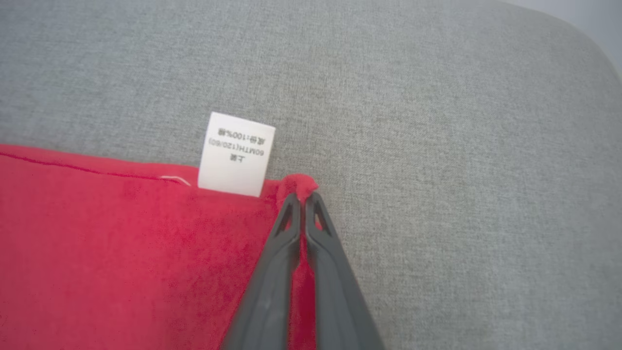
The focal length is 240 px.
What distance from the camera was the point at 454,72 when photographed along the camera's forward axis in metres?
0.152

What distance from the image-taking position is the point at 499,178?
130 millimetres

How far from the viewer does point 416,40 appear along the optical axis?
0.520 feet

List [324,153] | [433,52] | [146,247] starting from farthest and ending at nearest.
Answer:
[433,52]
[324,153]
[146,247]

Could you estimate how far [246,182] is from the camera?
102 millimetres

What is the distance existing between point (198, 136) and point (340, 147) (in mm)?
71

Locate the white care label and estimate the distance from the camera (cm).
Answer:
(237, 154), 9.3 cm

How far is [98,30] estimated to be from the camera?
5.18 inches

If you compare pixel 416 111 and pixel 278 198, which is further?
pixel 416 111

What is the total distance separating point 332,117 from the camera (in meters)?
0.128

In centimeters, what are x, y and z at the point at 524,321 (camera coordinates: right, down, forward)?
(10.2, 6.2, 10.9)

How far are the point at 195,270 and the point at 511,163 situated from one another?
0.574ft

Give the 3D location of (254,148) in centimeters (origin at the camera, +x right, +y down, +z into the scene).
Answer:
(-2.3, -1.7, 9.4)

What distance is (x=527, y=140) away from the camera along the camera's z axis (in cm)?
14.2

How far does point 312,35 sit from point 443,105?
91mm

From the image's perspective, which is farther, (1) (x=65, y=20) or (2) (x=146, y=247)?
(1) (x=65, y=20)

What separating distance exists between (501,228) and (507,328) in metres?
0.048

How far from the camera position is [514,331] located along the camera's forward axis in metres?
0.107
